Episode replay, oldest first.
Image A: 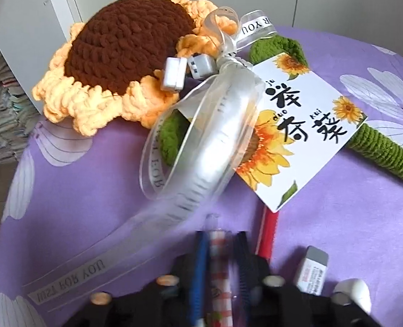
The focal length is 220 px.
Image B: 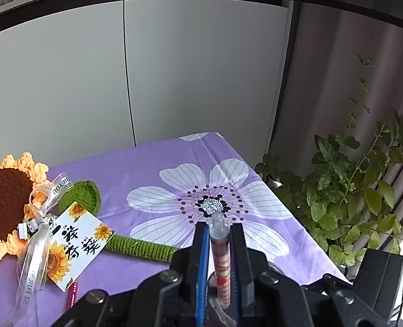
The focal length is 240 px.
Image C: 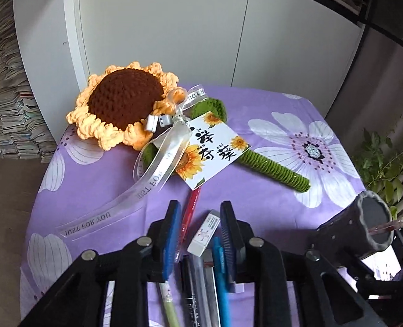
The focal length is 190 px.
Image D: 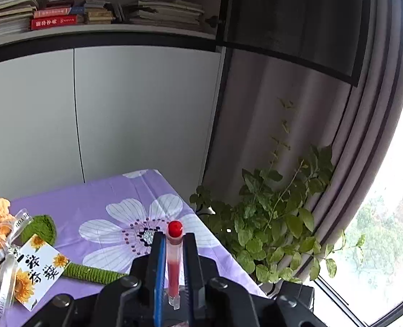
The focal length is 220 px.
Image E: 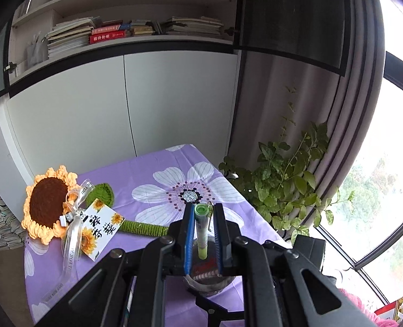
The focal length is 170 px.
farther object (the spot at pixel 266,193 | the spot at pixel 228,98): The spot at pixel 228,98
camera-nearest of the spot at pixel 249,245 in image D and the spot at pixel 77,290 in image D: The spot at pixel 77,290 in image D
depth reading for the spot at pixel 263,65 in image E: 64 centimeters
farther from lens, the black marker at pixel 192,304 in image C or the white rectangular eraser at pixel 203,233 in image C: The white rectangular eraser
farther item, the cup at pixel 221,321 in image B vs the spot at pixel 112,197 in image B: The spot at pixel 112,197 in image B
